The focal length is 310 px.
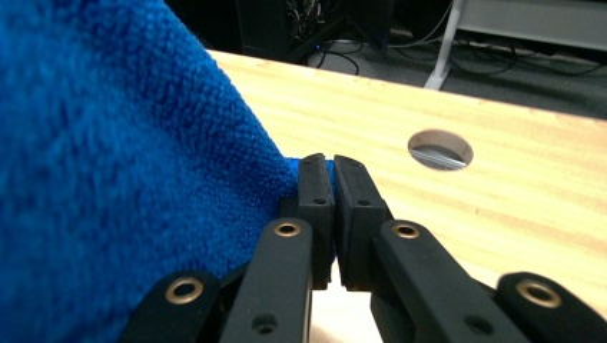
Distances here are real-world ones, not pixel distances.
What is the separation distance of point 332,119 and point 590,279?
0.207 meters

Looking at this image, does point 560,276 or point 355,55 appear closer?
point 560,276

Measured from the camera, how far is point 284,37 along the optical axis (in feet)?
4.655

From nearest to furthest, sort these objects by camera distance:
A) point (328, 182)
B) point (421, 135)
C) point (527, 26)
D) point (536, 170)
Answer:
point (328, 182) < point (536, 170) < point (421, 135) < point (527, 26)

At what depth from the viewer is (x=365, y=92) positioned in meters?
0.315

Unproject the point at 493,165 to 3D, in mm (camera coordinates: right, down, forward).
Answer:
(145, -5, 236)

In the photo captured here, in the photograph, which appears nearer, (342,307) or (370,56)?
(342,307)

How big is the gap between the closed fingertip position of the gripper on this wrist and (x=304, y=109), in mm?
201

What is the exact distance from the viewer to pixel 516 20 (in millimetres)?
1195

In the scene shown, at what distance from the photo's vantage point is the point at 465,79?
146.1 cm

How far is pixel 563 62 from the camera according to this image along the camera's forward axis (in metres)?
1.504

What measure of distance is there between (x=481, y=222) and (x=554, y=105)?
1.469m

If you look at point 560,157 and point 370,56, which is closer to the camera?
point 560,157

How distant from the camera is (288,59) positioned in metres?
1.491

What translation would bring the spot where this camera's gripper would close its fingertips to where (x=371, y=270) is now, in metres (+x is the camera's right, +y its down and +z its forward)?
(0.009, 0.019, -0.033)

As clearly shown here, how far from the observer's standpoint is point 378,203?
0.079 meters

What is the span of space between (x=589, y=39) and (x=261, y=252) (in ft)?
5.185

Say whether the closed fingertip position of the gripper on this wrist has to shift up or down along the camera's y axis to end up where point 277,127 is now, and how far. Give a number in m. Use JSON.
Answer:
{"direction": "up", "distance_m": 0.046}

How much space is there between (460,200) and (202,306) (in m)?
0.205

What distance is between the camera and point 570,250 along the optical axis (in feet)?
0.605

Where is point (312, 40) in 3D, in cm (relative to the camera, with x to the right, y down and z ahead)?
(5.1, -67.7, 160.8)

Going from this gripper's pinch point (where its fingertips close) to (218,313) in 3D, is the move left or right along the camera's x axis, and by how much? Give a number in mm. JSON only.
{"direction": "left", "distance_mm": 24}

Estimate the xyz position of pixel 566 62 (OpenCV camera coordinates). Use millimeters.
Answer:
(1280, -532, 1502)

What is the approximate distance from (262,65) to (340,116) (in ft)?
0.446

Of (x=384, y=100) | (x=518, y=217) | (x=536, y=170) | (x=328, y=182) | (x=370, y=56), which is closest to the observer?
(x=328, y=182)

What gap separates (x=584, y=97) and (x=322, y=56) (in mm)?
1191

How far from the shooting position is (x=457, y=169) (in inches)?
9.34
